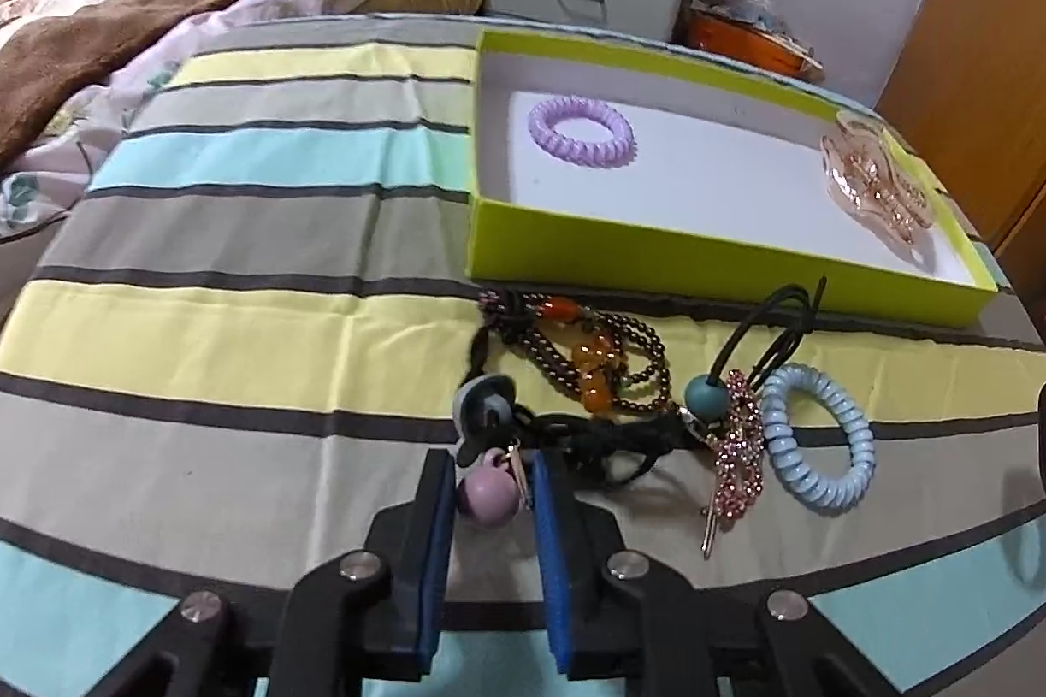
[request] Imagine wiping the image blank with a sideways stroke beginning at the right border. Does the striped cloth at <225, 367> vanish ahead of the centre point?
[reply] no
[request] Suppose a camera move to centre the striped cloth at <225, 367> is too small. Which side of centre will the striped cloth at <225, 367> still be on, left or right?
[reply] left
